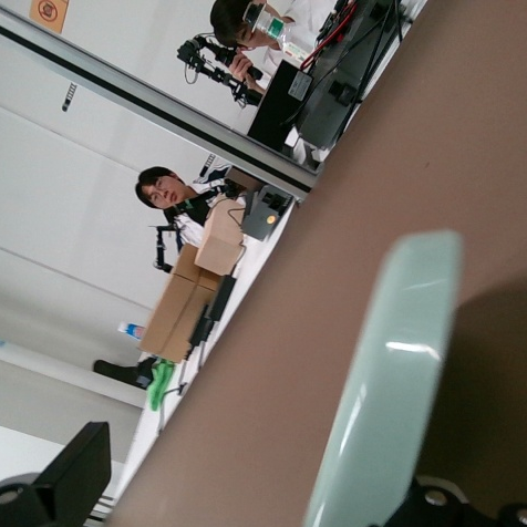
Give the lateral move that would center the gripper on the green plate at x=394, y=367.
[A] right: 5 cm [B] left: 5 cm
A

Vertical offset of the green plate w.r.t. gripper axis, gripper frame.
[A] down: 3 cm [B] up: 3 cm
B

